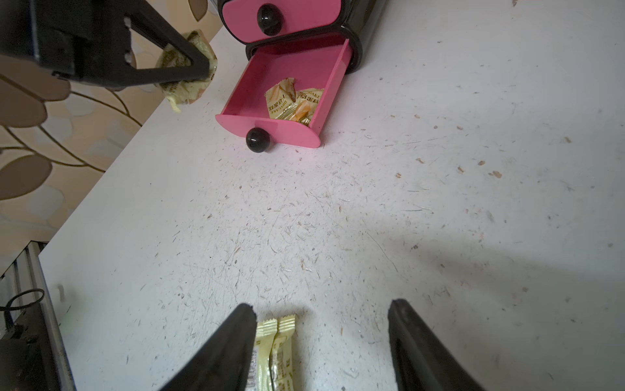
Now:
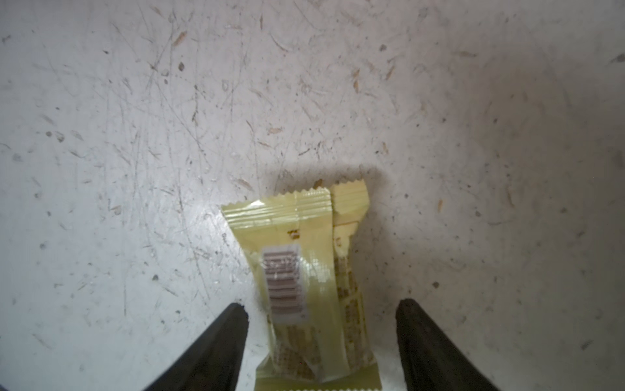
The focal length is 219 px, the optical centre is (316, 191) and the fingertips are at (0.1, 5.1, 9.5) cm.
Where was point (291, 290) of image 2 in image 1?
[252, 372]
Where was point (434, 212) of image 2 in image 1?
[339, 335]
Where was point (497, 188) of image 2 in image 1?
[369, 320]
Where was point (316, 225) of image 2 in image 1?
[268, 338]
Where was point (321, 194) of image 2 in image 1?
[274, 322]
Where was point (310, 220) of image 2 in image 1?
[267, 336]
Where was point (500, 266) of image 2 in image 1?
[379, 374]
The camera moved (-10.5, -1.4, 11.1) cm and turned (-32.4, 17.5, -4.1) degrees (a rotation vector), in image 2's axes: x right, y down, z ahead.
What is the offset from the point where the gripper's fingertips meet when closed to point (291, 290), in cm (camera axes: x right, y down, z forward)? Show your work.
In image 1: (252, 372)
Lens distortion: small
Corrected for the turn = (252, 372) rotated by (32.4, -17.5, 4.1) degrees = (188, 223)
Parallax in x = 188 - 291 = -103 px
Pixels from centre = 188 - 316 = -128 px
Depth = (focal length * move right - pixels from centre * move ahead) / parallax = (219 * (-10.5) - (-128) * 11.1) / (-103) = (-2299.5 - (-1420.8)) / (-103) = -878.7 / (-103) = 8.5 cm
Right of the camera ~ -1.0 cm
Down from the camera ~ 3.6 cm
From the fingertips = (right, down, depth) - fingertips = (-1.0, 3.6, 8.5) - (0.1, 5.1, 9.5) = (-1.1, -1.5, -1.0) cm
Would closing now pinch that exact spot? maybe
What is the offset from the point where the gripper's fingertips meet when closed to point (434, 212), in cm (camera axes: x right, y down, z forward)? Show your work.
In image 1: (339, 335)
Lens distortion: small
Corrected for the turn = (339, 335) rotated by (32.4, -17.5, 4.1) degrees = (267, 194)
Parallax in x = 267 - 434 = -167 px
Pixels from centre = 267 - 316 = -49 px
Depth = (focal length * move right - pixels from centre * move ahead) / parallax = (219 * (-10.5) - (-49) * 11.1) / (-167) = (-2299.5 - (-543.9)) / (-167) = -1755.6 / (-167) = 10.5 cm
Right of the camera = (x - centre x) * depth / focal length = (434 - 316) * 10.5 / 219 = 5.7 cm
Down from the camera = (y - centre y) * depth / focal length = (212 - 191) * 10.5 / 219 = 1.0 cm
From the fingertips = (right, down, depth) - fingertips = (5.7, 1.0, 10.5) - (0.1, 5.1, 9.5) = (5.6, -4.1, 1.0) cm
Would closing now pinch that exact spot? no
